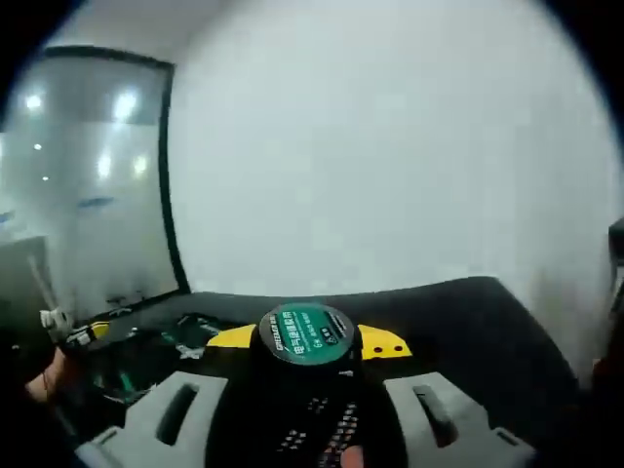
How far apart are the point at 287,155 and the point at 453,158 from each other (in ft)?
1.45

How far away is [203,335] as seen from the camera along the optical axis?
336mm

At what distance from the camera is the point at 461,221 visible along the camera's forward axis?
380mm

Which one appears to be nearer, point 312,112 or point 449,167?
point 449,167

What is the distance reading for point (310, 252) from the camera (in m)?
0.57

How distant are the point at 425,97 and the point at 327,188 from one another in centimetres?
35.8

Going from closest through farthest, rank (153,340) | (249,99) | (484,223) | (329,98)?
(153,340)
(484,223)
(329,98)
(249,99)

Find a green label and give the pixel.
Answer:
[306,329]

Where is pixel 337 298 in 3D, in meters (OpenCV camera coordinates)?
(0.068, 0.159, 0.485)

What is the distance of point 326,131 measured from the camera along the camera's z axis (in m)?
0.49

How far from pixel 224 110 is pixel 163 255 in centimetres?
76.6

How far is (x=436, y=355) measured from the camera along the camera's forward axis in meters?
0.18

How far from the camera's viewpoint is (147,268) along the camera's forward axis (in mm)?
776

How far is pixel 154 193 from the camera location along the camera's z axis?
85.4cm

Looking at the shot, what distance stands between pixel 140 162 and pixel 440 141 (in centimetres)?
127.9

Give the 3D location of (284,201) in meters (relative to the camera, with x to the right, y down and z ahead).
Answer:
(-0.074, -0.093, 0.584)

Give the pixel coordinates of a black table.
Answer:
(458,311)

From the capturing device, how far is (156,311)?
1.935 feet

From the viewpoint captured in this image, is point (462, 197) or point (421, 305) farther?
point (462, 197)
